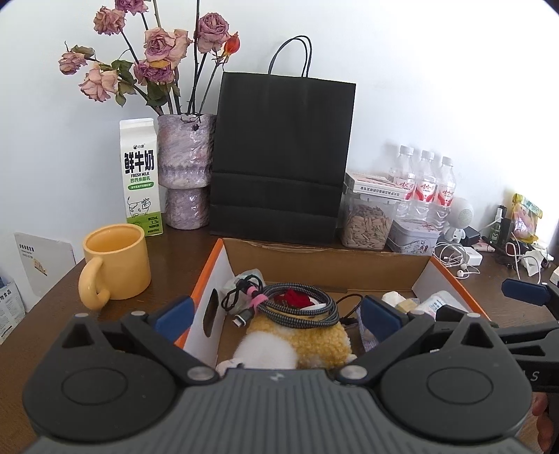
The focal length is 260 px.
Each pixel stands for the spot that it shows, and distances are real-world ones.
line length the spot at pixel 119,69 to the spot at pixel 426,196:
73 centimetres
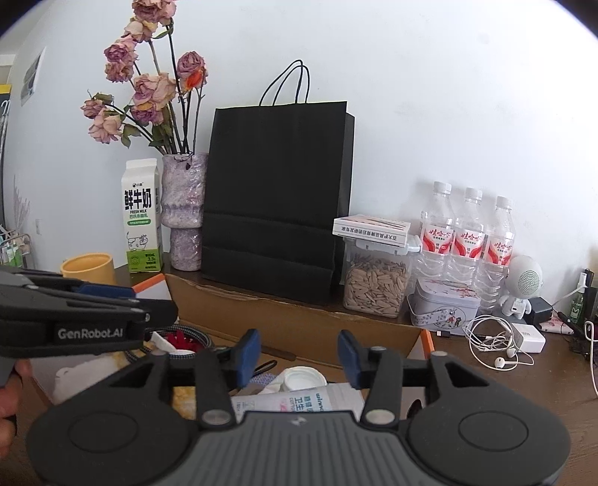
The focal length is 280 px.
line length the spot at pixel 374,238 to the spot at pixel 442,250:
17 centimetres
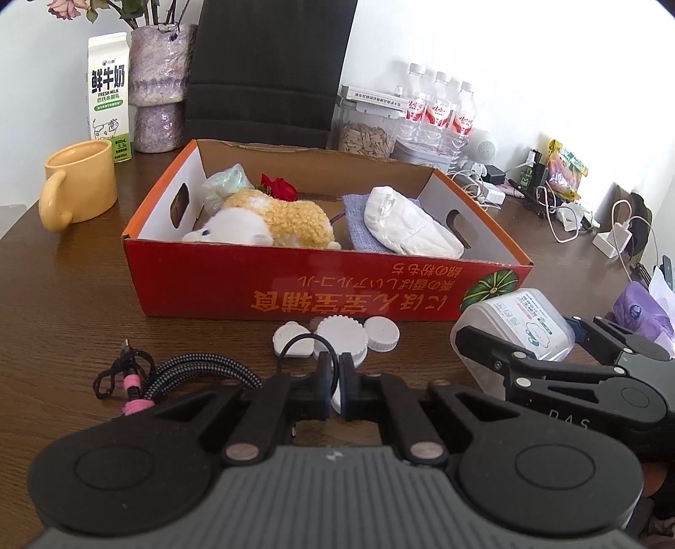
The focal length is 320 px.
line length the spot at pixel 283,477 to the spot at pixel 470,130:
72 centimetres
